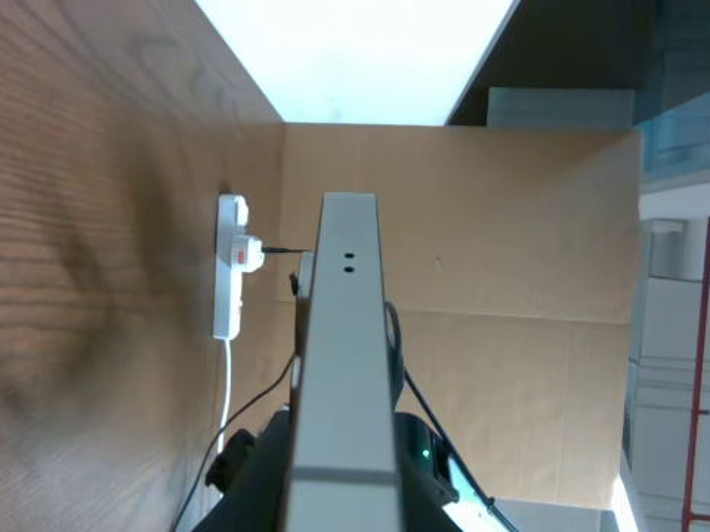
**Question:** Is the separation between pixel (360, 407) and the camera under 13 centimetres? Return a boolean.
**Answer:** true

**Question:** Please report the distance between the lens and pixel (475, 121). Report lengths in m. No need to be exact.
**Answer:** 1.05 metres

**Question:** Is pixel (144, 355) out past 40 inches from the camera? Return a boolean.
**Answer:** false

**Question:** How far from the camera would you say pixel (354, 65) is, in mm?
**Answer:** 736 millimetres

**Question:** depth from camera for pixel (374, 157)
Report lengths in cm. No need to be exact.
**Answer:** 107 centimetres

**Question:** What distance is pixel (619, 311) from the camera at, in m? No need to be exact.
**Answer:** 1.03 metres

